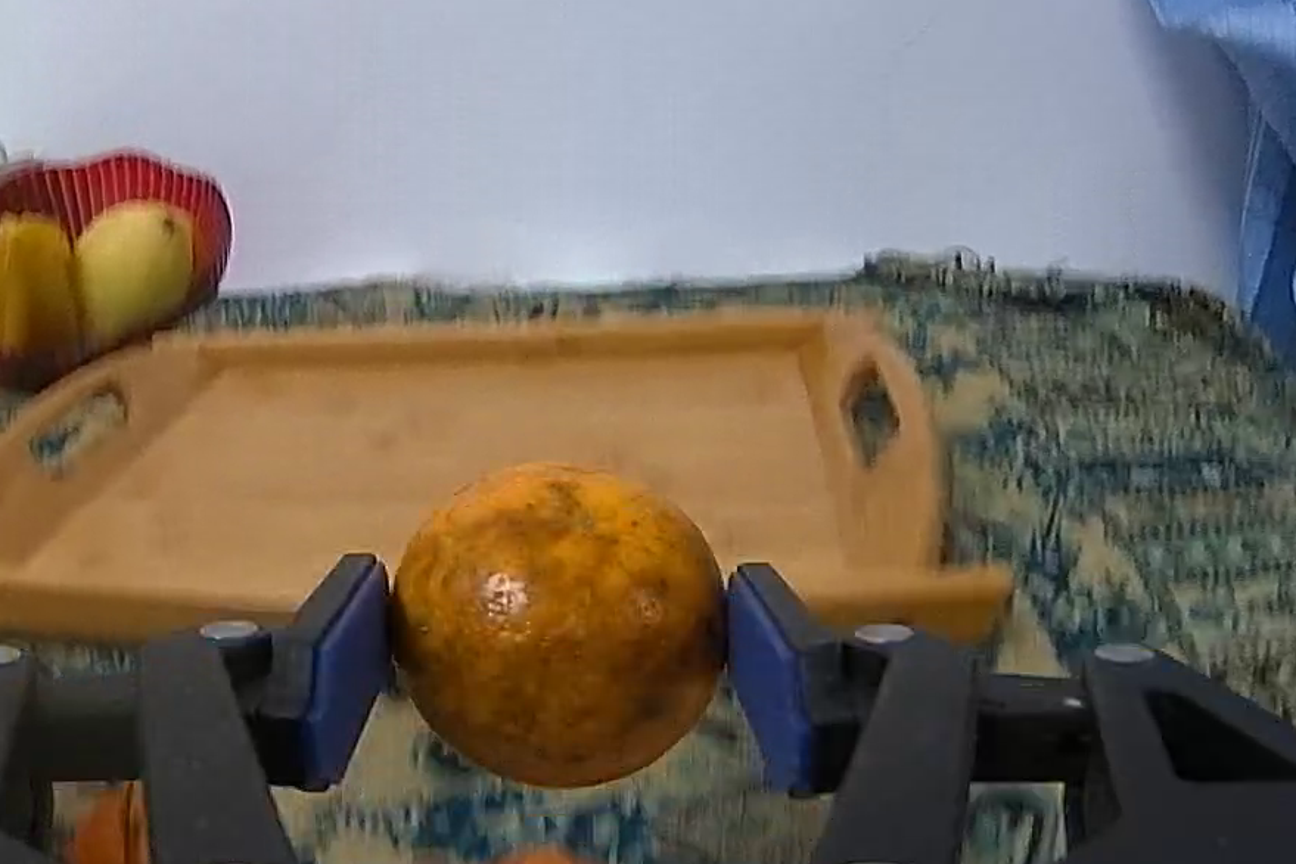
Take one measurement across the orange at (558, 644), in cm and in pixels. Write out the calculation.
Physical span ≈ 4.1 cm
Opposite edges: (558, 465), (558, 786)
Span in the image = 786 − 465 = 321 px
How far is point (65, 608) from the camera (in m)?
0.324
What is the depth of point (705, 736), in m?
0.280
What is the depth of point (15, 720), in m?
0.075
